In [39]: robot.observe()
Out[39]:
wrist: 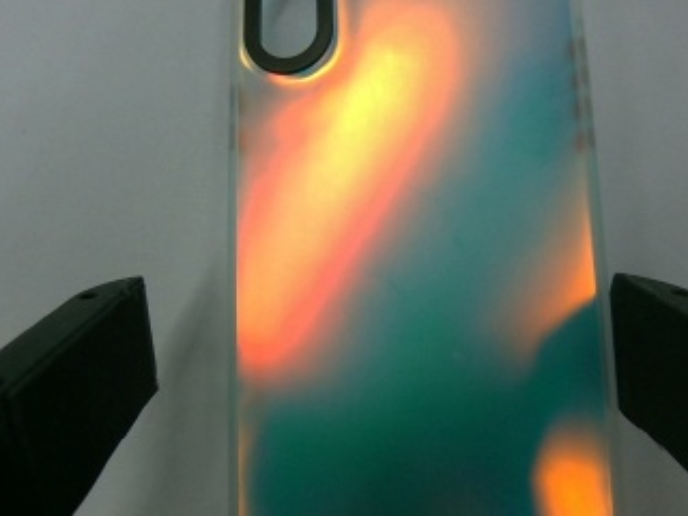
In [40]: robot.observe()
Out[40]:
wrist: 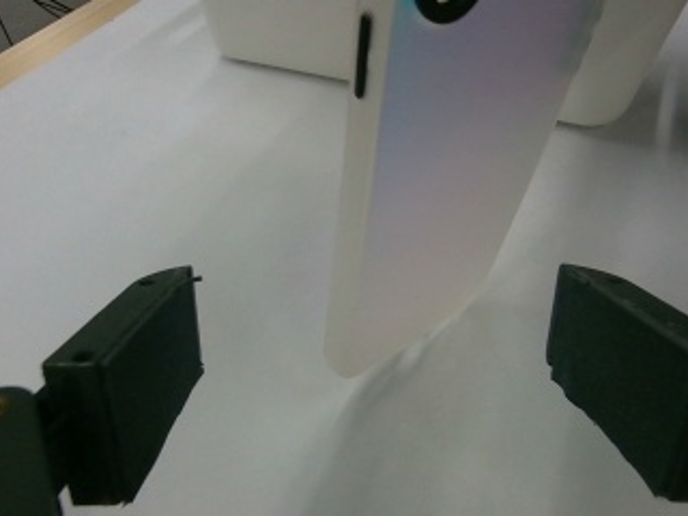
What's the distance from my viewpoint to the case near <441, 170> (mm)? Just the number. 120
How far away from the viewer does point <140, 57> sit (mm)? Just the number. 346
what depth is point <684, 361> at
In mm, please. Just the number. 68
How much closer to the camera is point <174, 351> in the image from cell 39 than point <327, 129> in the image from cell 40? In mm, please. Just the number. 167
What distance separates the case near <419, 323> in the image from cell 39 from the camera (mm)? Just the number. 90
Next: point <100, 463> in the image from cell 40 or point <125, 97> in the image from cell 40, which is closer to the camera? point <100, 463> in the image from cell 40
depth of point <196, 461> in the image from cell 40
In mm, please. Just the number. 163
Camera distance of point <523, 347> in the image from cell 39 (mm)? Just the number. 88
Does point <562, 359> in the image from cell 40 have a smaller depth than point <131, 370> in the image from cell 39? no
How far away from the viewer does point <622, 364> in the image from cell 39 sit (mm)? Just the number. 83
